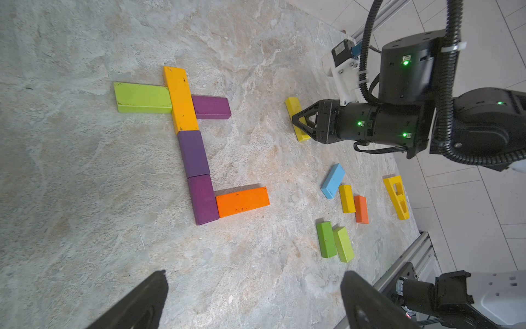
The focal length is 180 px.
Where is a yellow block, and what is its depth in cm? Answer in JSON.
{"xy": [176, 80], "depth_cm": 25.5}
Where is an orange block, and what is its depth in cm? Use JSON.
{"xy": [236, 202], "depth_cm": 26.1}
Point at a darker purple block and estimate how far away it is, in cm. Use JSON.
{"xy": [212, 107], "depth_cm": 27.6}
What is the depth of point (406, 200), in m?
0.61
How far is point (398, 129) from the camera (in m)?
0.26
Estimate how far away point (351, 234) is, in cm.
40.8
